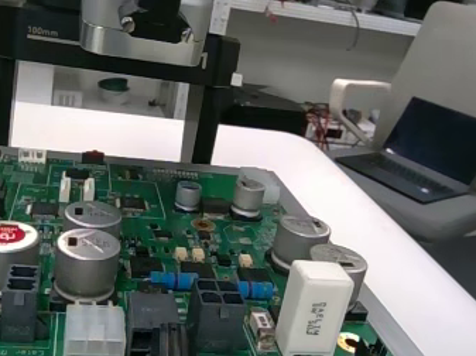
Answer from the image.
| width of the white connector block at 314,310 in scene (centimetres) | 1.6 |
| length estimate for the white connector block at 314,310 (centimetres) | 2.5 |
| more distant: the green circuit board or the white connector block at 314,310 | green circuit board |
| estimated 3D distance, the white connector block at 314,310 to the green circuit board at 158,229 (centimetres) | 8.3 |
